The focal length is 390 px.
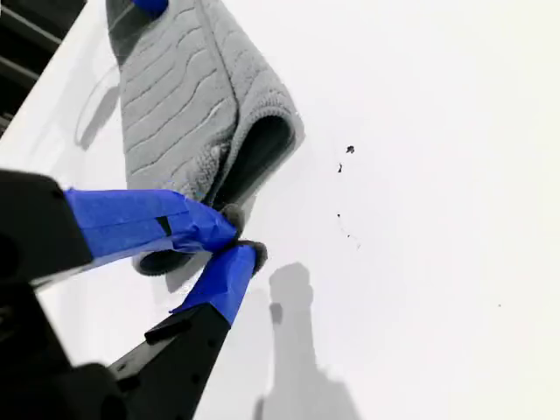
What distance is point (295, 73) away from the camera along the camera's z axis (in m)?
0.170

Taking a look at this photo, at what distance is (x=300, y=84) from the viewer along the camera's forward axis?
0.542 ft

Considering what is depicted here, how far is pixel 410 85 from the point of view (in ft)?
0.430
